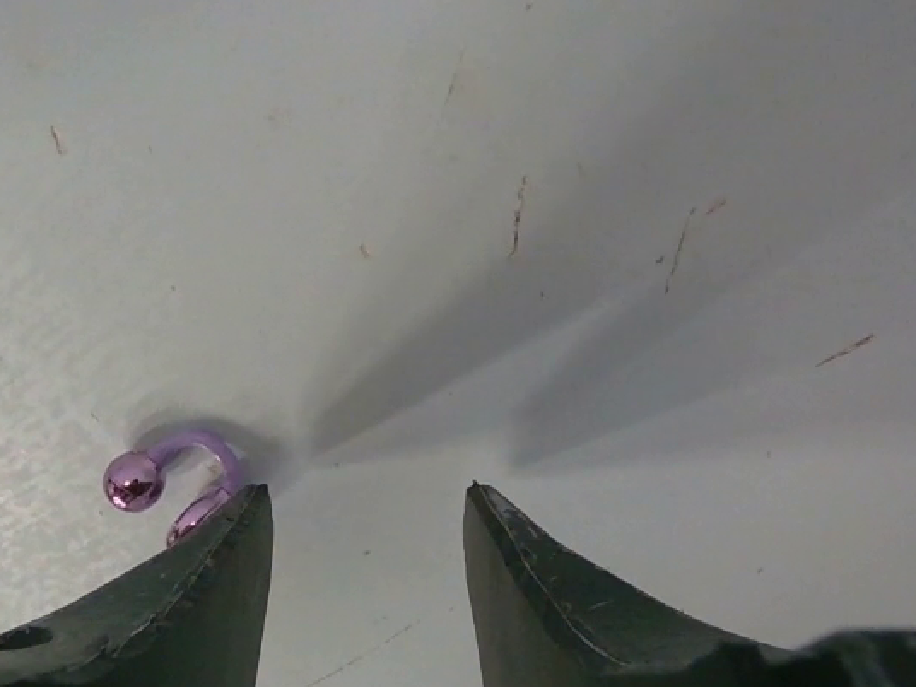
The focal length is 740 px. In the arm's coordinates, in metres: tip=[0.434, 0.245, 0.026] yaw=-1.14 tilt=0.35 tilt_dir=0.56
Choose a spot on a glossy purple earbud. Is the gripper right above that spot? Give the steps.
Glossy purple earbud: at (135, 481)
Going straight down, the gripper lands at: (370, 466)
Offset right in the image ≈ -0.050 m
Offset up in the image ≈ -0.004 m
Image right, in the arm's axes = (cos(yaw), sin(yaw)) = (cos(-1.14), sin(-1.14)) = (0.418, -0.909)
Image up, in the arm's axes = (-sin(yaw), cos(yaw)) = (0.909, 0.418)
Move = offset right × image right + offset up × image up = -0.050 × (0.418, -0.909) + (-0.004) × (0.909, 0.418) = (-0.025, 0.044) m
Goal = tip + move = (0.434, 0.245) + (-0.025, 0.044) = (0.409, 0.289) m
Distance to move = √((-0.025)² + 0.044²) = 0.051 m
Lined up (within 0.02 m)? 0.051 ≥ 0.02, so no
